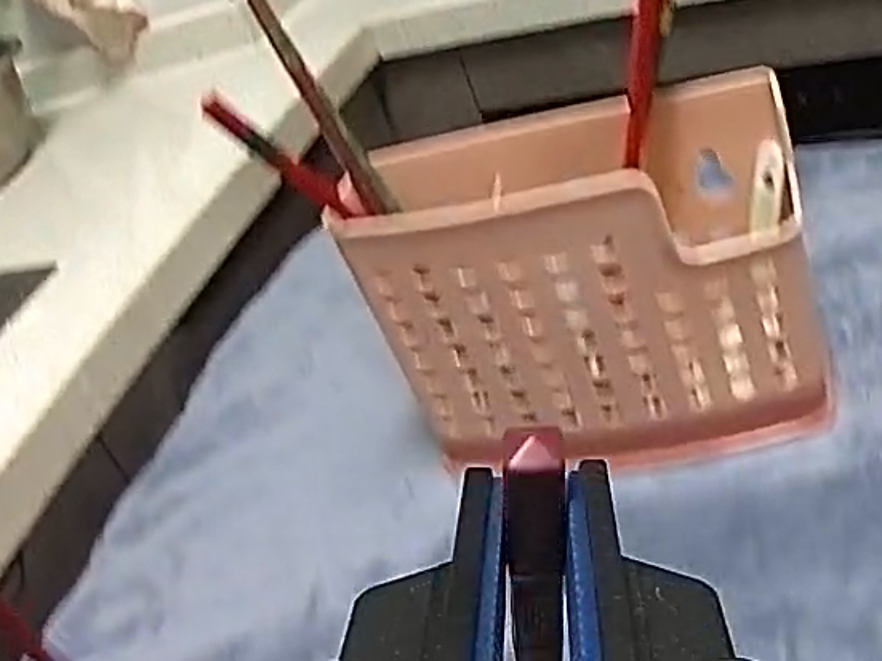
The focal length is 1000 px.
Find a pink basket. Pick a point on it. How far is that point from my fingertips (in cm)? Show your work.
Where the fingertips would meet: pixel (547, 528), depth ≈ 12.9 cm
Pink basket: pixel (581, 295), depth ≈ 39.1 cm
Ahead = object depth − fingertip depth = 39.1 − 12.9 = 26.2 cm
Right of the fingertips ≈ 1.6 cm
Down from the fingertips ≈ -2.0 cm
Distance = √(ahead² + right² + down²) = √(26.2² + 1.6² + (-2.0)²) = 26.3 cm
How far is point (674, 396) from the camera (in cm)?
41.8
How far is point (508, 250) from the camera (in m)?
0.38
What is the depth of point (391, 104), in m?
1.01
